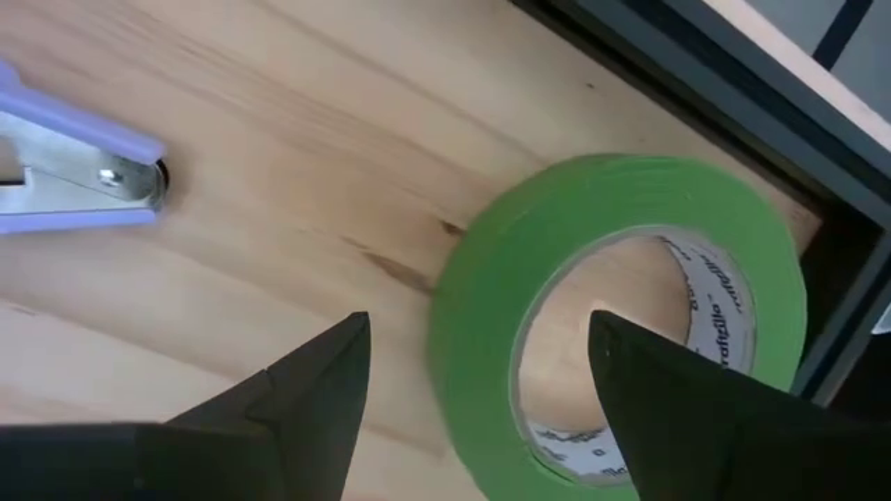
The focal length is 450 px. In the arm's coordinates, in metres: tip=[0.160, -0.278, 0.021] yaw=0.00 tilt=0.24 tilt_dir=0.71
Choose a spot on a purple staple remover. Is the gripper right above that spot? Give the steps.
Purple staple remover: pixel (77, 170)
Where the gripper would land: (473, 314)
Offset right in the image ≈ -0.093 m
Offset up in the image ≈ 0.038 m
Image right, in the arm's axes = (cos(yaw), sin(yaw)) = (cos(0.00), sin(0.00)) = (1.000, 0.000)
Image up, in the arm's axes = (-sin(yaw), cos(yaw)) = (0.000, 1.000)
Move = offset right × image right + offset up × image up = -0.093 × (1.000, 0.000) + 0.038 × (0.000, 1.000) = (-0.093, 0.038) m
Target = tip + move = (0.160, -0.278) + (-0.093, 0.038) = (0.067, -0.240) m
Distance to move = √((-0.093)² + 0.038²) = 0.100 m
Lined up (within 0.02 m)? 0.100 ≥ 0.02, so no
